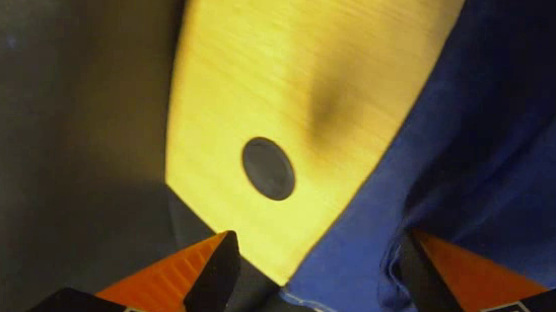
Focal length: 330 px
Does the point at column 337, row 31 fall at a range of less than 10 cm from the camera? no
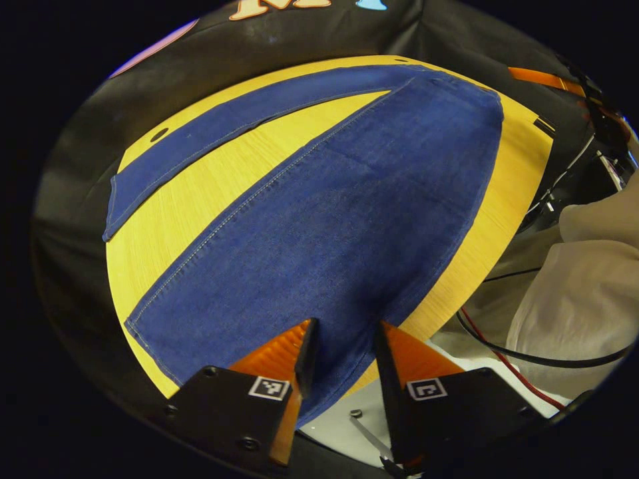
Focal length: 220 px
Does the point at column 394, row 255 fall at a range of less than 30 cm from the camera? yes
